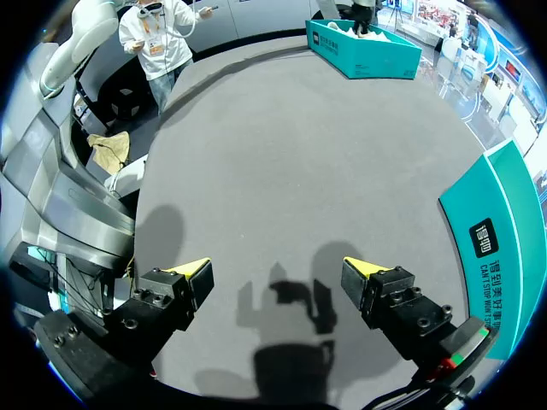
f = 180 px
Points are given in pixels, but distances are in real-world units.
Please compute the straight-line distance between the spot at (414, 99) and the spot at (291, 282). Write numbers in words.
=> five hundred seventy-eight millimetres
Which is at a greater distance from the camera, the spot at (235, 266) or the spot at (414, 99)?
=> the spot at (414, 99)
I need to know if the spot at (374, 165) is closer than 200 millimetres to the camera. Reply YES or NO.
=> NO
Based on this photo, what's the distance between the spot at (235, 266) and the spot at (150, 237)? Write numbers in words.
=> one hundred ninety-seven millimetres
